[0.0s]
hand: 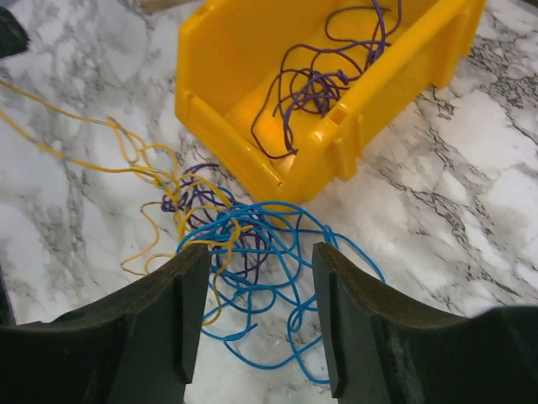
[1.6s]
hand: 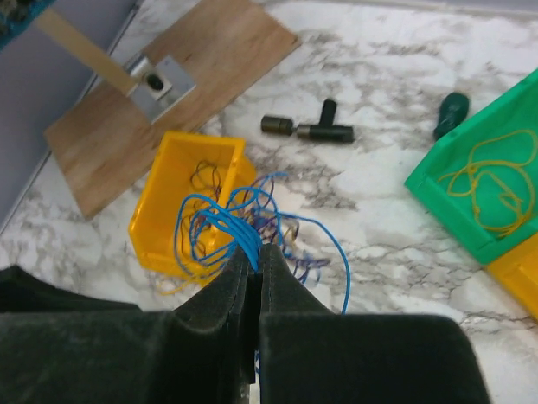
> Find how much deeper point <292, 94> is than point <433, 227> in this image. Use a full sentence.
The additional distance from the camera to point <292, 94>, beyond point <433, 227>, is 12.0 cm.
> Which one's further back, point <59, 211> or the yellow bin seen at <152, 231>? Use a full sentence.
For point <59, 211> versus the yellow bin seen at <152, 231>, the deeper object is point <59, 211>.
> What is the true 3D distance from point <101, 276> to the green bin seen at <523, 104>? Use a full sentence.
A straight line from point <101, 276> to the green bin seen at <523, 104> would be 58.5 cm long.
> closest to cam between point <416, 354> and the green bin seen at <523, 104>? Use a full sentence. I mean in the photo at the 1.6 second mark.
Checking point <416, 354> against the green bin seen at <523, 104>, the one with less depth is point <416, 354>.
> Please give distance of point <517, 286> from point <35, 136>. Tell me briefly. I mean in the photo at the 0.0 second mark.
The distance of point <517, 286> from point <35, 136> is about 40.3 cm.
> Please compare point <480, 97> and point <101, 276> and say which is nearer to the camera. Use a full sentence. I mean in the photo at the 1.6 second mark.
Checking point <480, 97> against point <101, 276>, the one with less depth is point <480, 97>.
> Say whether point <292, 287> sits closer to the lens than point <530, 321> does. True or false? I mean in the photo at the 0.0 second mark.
false
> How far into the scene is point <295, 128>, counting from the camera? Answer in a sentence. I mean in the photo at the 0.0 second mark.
The distance between the camera and point <295, 128> comes out to 24.6 cm.
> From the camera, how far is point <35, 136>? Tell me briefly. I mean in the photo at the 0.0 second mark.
Point <35, 136> sits 32.6 cm from the camera.
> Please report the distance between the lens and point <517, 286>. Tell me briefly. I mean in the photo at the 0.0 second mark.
Point <517, 286> has a depth from the camera of 18.2 cm.
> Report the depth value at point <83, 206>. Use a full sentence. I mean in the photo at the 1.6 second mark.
Relative to the camera, point <83, 206> sits at a depth of 53.6 cm.
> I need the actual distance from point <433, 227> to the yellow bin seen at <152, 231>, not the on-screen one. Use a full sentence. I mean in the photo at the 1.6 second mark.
Taking depth into account, point <433, 227> and the yellow bin seen at <152, 231> are 34.9 cm apart.
